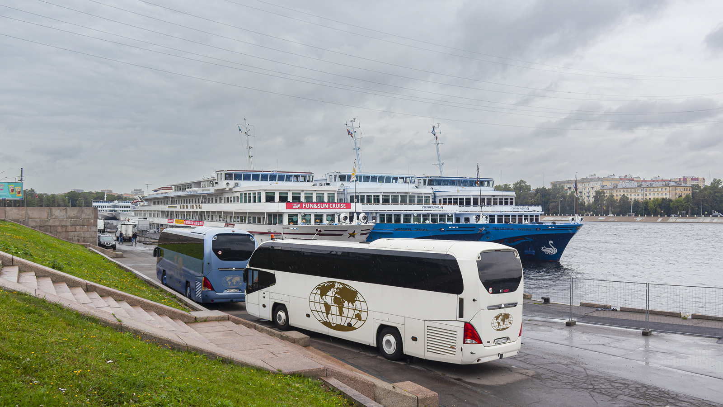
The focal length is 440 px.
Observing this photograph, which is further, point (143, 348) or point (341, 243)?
point (341, 243)

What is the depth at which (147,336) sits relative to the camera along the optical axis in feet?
27.5

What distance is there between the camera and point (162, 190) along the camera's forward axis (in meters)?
76.7

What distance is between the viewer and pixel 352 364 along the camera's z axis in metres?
10.7

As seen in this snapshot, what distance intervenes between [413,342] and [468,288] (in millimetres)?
2070

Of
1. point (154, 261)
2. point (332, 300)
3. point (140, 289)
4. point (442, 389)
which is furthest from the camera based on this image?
point (154, 261)

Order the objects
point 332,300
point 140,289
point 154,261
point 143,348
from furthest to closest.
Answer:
point 154,261, point 140,289, point 332,300, point 143,348

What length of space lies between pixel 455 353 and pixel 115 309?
8379 mm

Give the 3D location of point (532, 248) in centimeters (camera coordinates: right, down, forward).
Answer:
(1875, 494, 4866)

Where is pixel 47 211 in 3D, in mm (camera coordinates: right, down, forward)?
(-22383, 564, 31578)

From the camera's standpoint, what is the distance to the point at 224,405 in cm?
584

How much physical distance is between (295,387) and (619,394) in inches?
249

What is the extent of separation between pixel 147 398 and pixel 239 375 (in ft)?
6.68

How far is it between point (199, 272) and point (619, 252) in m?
64.0

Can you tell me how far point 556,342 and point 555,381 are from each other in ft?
13.1

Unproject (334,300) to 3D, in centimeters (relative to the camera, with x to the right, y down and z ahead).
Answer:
(-76, 275, 1258)

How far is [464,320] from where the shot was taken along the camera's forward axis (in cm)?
964

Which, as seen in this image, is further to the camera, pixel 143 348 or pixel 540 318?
pixel 540 318

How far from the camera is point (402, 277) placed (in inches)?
429

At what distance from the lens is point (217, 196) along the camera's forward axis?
161 feet

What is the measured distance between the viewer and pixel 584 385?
30.5ft

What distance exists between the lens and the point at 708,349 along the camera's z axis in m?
12.1

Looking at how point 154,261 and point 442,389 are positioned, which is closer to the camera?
point 442,389
